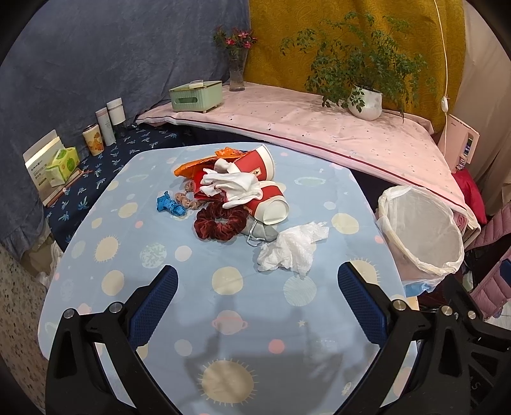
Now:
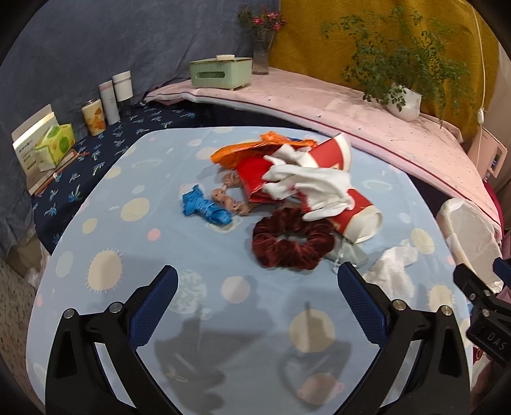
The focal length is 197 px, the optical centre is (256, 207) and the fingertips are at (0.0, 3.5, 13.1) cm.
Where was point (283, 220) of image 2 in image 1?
[213, 209]
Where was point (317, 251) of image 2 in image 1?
[232, 227]
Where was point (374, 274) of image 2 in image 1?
[273, 243]
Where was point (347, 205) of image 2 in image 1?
[255, 196]
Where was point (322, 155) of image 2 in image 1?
[244, 163]
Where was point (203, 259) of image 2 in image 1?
[167, 236]
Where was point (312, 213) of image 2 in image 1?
[228, 202]
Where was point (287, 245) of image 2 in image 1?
[212, 224]
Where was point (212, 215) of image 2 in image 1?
[173, 210]
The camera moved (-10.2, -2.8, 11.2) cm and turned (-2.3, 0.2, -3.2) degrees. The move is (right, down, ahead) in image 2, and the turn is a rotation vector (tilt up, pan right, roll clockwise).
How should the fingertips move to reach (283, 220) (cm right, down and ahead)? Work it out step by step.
Match in image 1: (213, 209)
Lens distortion: small
Without the rotation = (213, 209) rotated by (2.3, -0.2, 3.2) degrees = (212, 199)
Shift in x = 212 - 283 = -71 px
Pixels from centre = 212 - 256 = -44 px
Depth = (focal length * move right - pixels from centre * move ahead) / shift = (197 * (-10.2) - (-44) * 11.2) / (-71) = (-2009.4 - (-492.8)) / (-71) = -1516.6 / (-71) = 21.4 cm
Right of the camera = (x - centre x) * depth / focal length = (283 - 256) * 21.4 / 197 = 2.9 cm
Down from the camera = (y - centre y) * depth / focal length = (220 - 207) * 21.4 / 197 = 1.4 cm
From the fingertips = (right, down, depth) - fingertips = (2.9, 1.4, 21.4) - (0.0, 3.5, 13.1) = (2.9, -2.1, 8.3) cm
Between the fingers? no
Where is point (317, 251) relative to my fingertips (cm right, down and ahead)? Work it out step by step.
Match in image 1: (232, 227)
Lens distortion: small
Without the rotation = (232, 227) rotated by (2.3, -0.2, 3.2) degrees = (231, 218)
Shift in x = 231 - 317 = -86 px
Pixels from centre = 231 - 256 = -25 px
Depth = (focal length * move right - pixels from centre * move ahead) / shift = (197 * (-10.2) - (-25) * 11.2) / (-86) = (-2009.4 - (-280)) / (-86) = -1729.4 / (-86) = 20.1 cm
Right of the camera ≈ 6.6 cm
Down from the camera ≈ 4.7 cm
From the fingertips = (right, down, depth) - fingertips = (6.6, 4.7, 20.1) - (0.0, 3.5, 13.1) = (6.6, 1.2, 7.0) cm
Between the fingers? no
